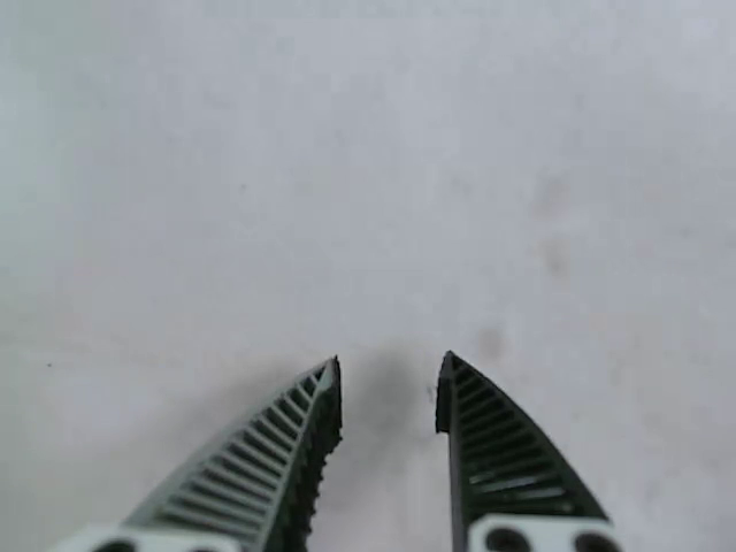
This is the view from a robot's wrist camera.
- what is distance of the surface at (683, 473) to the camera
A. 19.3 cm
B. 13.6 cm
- B
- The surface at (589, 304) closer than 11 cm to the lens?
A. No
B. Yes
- A
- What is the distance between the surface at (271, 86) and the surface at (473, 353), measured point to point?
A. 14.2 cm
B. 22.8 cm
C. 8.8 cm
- C
